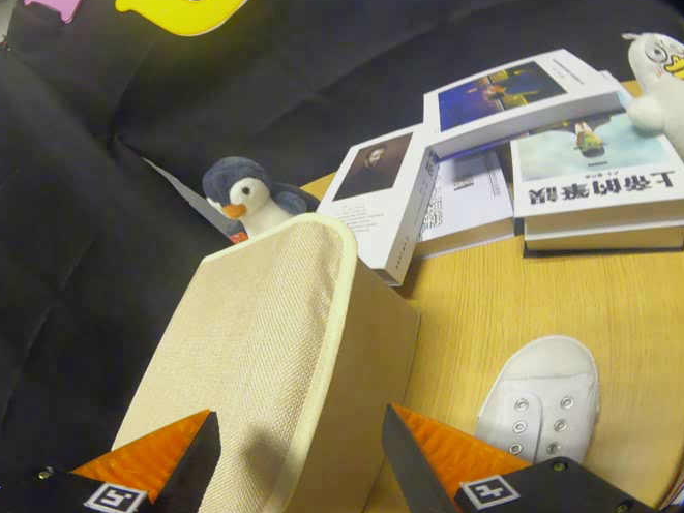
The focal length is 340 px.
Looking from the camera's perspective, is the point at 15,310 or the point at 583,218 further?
the point at 15,310

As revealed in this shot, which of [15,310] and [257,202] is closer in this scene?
[257,202]

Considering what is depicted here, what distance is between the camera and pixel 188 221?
1114mm

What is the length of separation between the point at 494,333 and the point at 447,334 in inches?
1.91

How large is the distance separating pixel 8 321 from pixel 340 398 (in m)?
1.031

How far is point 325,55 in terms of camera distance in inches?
21.57

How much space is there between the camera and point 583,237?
0.770 ft

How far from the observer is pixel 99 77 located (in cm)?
69.2

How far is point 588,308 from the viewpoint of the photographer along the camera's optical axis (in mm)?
229

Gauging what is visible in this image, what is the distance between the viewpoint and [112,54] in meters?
0.614

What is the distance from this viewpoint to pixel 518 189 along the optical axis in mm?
263

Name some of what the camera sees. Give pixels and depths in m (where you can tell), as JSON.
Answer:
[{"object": "white shoe", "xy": [542, 400]}, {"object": "beige fabric storage box", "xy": [273, 365]}, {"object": "small penguin plush", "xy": [250, 195], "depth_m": 0.463}, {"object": "light wooden table", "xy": [558, 308], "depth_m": 0.250}]

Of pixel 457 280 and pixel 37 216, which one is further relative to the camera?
pixel 37 216

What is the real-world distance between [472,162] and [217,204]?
35.6 centimetres

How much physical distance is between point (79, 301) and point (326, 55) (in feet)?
3.286

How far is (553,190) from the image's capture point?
23.8 cm

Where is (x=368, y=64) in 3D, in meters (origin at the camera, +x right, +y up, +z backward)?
(0.063, 0.413, -0.542)

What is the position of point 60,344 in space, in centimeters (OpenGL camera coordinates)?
(-82.4, -28.9, -71.6)
